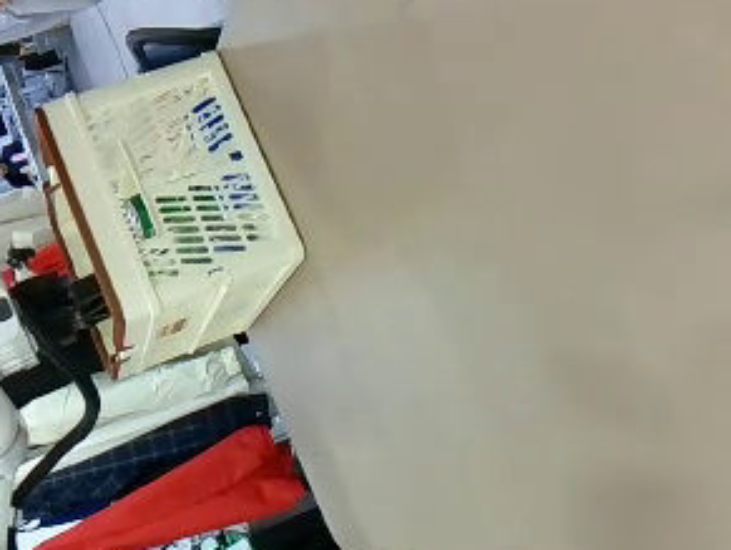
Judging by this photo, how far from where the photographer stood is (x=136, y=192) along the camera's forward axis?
0.875m

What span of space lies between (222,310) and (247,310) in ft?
0.243

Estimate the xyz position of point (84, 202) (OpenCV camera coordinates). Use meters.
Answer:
(-0.274, -0.076, 0.854)

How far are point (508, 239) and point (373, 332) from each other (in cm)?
28.6

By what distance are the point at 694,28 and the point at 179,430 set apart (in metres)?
2.034

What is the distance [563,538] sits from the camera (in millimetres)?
613

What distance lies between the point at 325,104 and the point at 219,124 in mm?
216

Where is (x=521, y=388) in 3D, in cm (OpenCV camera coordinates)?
(10.7, 7.5, 60.7)

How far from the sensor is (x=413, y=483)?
2.848 feet

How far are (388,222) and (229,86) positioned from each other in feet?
1.054

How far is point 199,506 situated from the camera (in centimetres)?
200.8

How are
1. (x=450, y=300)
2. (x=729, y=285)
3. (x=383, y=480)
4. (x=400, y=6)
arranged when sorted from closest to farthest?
1. (x=729, y=285)
2. (x=400, y=6)
3. (x=450, y=300)
4. (x=383, y=480)

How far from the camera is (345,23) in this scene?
0.656 metres

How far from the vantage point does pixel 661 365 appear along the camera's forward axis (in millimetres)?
457

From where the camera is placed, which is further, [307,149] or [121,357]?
[121,357]

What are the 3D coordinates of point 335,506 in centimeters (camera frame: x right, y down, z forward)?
(-3.8, 30.4, 116.0)

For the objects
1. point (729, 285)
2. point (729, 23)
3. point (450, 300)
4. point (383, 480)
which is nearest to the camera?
point (729, 23)

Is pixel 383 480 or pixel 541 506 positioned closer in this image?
pixel 541 506

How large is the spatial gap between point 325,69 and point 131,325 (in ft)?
1.062

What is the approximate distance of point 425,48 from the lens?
1.866ft

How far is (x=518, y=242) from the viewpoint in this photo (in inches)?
21.66

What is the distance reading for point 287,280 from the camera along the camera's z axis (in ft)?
3.283
